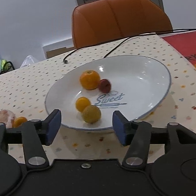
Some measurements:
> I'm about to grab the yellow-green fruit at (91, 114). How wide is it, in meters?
It's about 0.028 m across.
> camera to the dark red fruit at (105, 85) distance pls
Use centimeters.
29.4 cm.
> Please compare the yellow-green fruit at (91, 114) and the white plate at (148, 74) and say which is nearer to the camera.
The yellow-green fruit is the nearer one.
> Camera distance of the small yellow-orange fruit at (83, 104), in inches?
Roughly 10.1 in.
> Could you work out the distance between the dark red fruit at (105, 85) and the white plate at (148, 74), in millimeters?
81 mm
